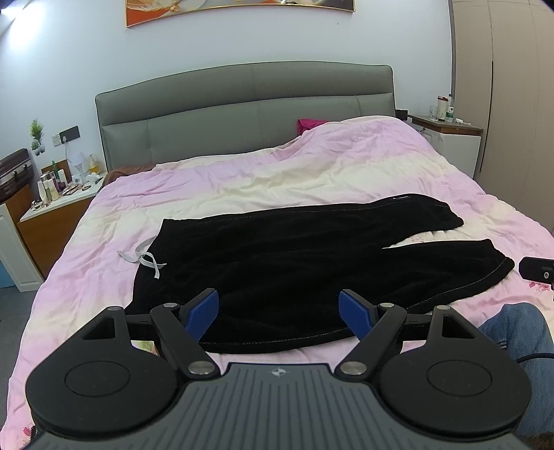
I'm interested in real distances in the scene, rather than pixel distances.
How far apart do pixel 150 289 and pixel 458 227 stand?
0.870 meters

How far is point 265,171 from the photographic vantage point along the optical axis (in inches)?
35.06

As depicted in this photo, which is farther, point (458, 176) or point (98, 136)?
point (98, 136)

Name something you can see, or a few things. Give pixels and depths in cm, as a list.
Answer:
- white nightstand (454, 138): 145.2 cm
- pink duvet (277, 172): 88.5 cm
- white drawstring (149, 263): 54.0 cm
- grey headboard (242, 110): 130.1 cm

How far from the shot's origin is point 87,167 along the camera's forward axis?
4.182 feet

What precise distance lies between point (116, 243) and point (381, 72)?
5.983ft

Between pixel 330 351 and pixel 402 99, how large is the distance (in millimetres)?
1970

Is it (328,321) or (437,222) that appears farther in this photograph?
(437,222)

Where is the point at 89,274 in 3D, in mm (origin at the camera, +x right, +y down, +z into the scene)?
(-480, 110, 513)

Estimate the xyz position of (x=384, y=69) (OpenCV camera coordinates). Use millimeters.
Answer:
(744, -1149, 1436)

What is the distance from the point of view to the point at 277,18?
119.0 cm

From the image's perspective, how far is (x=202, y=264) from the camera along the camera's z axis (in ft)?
1.863

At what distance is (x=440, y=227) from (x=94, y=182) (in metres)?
1.708

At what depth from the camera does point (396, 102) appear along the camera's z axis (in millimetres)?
1644

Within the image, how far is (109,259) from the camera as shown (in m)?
0.580

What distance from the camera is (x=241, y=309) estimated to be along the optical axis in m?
0.452

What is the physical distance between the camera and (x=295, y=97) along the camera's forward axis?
1.367 metres

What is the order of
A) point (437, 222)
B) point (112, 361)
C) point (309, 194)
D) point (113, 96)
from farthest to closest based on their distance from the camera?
point (113, 96) > point (309, 194) > point (437, 222) > point (112, 361)
